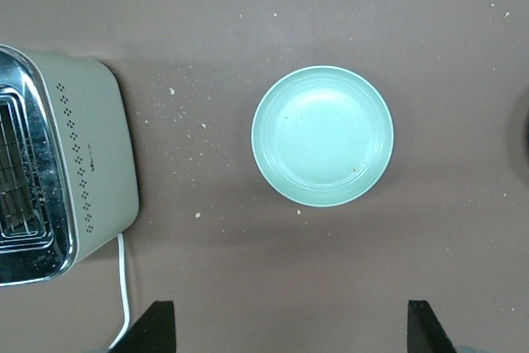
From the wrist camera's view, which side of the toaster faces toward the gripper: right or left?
right
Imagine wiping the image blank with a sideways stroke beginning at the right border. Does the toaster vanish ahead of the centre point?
no
